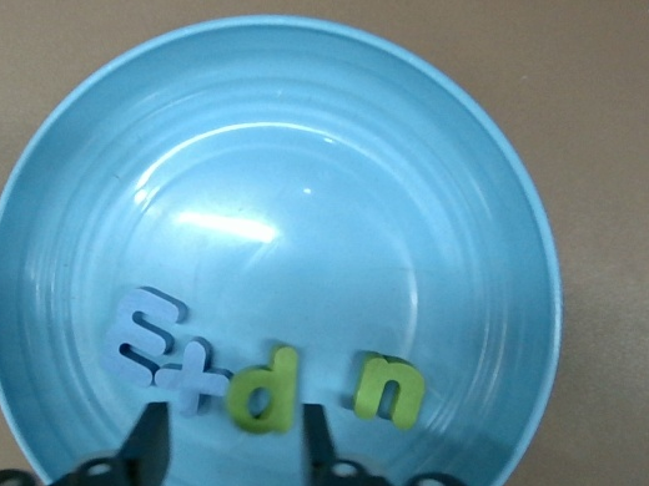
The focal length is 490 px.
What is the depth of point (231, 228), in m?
0.188
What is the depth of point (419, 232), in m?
0.177
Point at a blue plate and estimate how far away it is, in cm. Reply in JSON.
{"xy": [282, 172], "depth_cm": 18.4}
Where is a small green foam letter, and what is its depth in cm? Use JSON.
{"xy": [380, 370], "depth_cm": 17.7}
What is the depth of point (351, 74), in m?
0.166
